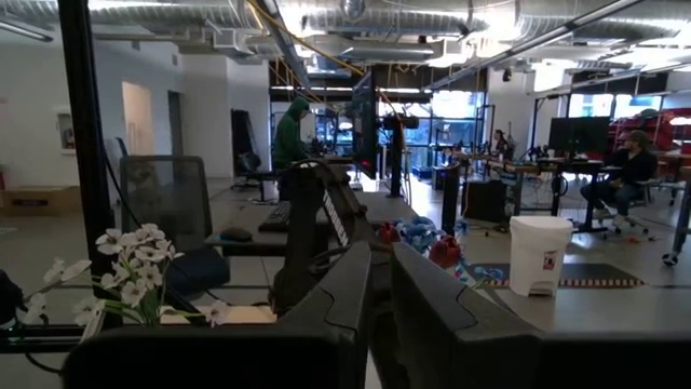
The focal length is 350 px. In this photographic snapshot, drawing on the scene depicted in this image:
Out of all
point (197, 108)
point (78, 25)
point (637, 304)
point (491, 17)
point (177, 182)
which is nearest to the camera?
point (78, 25)

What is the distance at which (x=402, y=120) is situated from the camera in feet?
4.936

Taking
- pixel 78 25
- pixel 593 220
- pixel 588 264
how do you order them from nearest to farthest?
pixel 78 25 < pixel 588 264 < pixel 593 220

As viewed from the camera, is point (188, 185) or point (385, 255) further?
point (188, 185)

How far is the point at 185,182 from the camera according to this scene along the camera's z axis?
82.36 inches

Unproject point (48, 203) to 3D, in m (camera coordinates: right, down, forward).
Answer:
(-3.866, 0.117, 4.397)

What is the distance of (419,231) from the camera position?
525mm

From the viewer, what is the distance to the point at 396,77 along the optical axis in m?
6.130

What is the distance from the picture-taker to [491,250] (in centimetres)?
400.9

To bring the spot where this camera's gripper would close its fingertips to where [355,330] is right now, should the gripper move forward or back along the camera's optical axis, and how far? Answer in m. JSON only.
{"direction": "back", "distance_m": 0.053}

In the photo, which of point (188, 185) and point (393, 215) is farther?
point (188, 185)

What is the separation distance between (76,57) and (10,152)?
16.823 feet

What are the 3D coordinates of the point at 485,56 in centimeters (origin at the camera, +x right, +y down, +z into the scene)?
(222.9, -224.9, 562.7)

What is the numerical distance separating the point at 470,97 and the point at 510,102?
0.673m

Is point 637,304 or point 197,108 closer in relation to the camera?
point 637,304

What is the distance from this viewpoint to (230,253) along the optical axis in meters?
1.235

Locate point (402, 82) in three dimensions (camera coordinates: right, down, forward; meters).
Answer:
(0.946, -1.980, 6.133)

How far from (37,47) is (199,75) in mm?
1983

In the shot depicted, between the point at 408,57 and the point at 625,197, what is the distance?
146.56 inches

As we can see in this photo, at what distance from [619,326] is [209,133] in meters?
5.718

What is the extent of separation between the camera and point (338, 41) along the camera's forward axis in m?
5.588

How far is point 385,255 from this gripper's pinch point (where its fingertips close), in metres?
0.323

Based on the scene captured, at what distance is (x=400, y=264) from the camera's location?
0.092m

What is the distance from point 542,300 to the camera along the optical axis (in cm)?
285.0

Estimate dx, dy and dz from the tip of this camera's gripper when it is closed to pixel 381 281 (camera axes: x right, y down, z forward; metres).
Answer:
(0.028, 0.082, 0.292)

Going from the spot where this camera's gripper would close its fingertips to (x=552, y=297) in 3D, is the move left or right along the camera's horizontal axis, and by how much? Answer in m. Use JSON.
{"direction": "right", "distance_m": 1.703}
